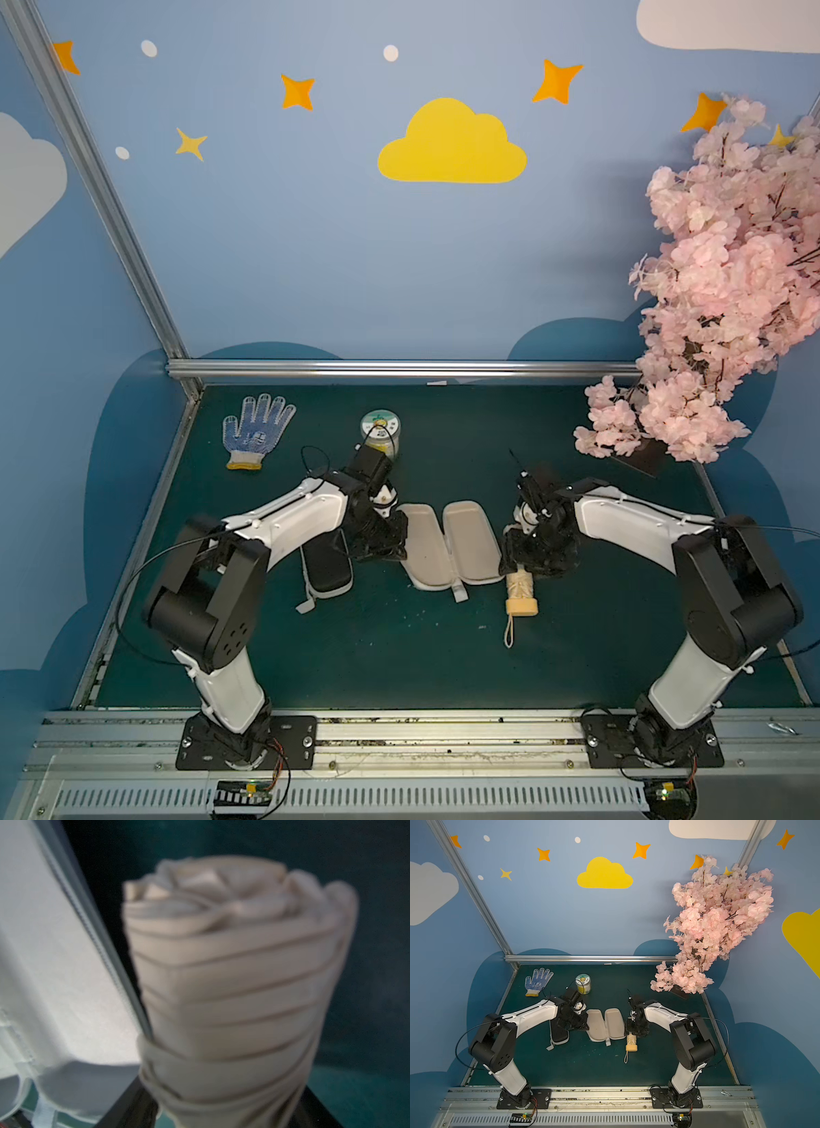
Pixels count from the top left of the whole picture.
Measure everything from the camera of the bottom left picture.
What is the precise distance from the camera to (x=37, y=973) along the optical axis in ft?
0.310

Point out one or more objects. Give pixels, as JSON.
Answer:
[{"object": "rolled fabric", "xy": [234, 981]}]

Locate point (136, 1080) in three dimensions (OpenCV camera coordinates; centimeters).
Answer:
(-2.9, 4.1, 8.0)

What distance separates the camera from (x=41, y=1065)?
0.418 feet

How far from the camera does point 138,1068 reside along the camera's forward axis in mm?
122

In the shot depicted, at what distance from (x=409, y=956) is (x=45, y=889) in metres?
0.135

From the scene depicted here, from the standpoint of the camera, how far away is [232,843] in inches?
2.39

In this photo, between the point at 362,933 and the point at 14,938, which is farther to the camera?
the point at 14,938

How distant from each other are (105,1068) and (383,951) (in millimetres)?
158

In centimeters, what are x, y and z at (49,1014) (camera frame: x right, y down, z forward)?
(-8.9, 2.2, 11.0)

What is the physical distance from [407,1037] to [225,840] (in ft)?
0.335

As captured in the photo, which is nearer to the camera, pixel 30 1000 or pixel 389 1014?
pixel 389 1014

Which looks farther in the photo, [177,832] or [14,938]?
[14,938]

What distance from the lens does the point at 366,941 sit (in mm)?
61

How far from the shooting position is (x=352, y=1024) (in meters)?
0.077

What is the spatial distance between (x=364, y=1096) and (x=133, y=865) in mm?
148

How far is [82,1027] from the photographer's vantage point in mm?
109

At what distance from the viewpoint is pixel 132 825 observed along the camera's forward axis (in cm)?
6.6
